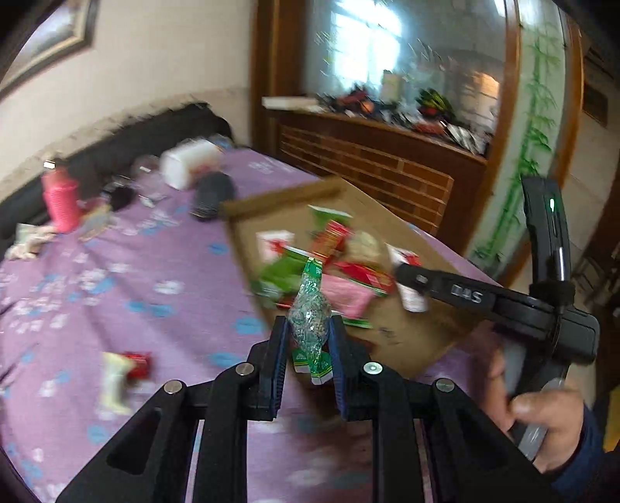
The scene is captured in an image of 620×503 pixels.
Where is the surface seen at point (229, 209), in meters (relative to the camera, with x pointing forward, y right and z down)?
(0.323, -0.113, -0.073)

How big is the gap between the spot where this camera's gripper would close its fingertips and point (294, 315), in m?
0.02

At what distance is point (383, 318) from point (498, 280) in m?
0.99

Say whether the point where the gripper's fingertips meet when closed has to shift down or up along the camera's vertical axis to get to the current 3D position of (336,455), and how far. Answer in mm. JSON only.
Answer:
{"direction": "down", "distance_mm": 109}

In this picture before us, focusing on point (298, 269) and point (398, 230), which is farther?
point (398, 230)

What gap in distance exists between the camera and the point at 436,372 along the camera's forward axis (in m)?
0.18

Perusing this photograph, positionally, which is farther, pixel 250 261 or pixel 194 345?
pixel 250 261

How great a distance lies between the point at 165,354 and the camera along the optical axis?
0.599 ft

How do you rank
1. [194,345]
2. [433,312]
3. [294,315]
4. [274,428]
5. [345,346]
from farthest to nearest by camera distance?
1. [433,312]
2. [194,345]
3. [274,428]
4. [294,315]
5. [345,346]

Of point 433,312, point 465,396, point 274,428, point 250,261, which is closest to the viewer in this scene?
point 465,396

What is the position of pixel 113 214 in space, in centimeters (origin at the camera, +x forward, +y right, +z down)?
(36.9, -40.8, -9.7)

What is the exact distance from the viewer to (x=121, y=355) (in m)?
0.17

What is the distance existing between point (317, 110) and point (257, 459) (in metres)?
1.25

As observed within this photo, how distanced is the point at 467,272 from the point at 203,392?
0.33 m

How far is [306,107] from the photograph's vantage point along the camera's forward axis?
41.66 inches

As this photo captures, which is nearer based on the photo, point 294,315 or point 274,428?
point 294,315

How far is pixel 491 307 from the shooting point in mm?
98

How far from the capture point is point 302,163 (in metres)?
1.21

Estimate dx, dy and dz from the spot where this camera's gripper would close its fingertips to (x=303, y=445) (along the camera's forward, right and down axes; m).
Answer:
(0.007, -0.003, 0.102)

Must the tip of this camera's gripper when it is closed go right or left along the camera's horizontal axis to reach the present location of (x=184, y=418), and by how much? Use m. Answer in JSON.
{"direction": "left", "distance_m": 0.040}

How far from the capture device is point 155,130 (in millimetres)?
1042

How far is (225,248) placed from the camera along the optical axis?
1.000 feet

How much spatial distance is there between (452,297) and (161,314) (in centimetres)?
26.2

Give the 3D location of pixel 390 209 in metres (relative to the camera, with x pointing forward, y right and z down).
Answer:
(0.954, 0.348, -0.215)

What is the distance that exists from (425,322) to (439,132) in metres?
0.80

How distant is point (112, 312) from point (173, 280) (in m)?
0.09

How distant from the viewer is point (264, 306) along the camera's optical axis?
0.22m
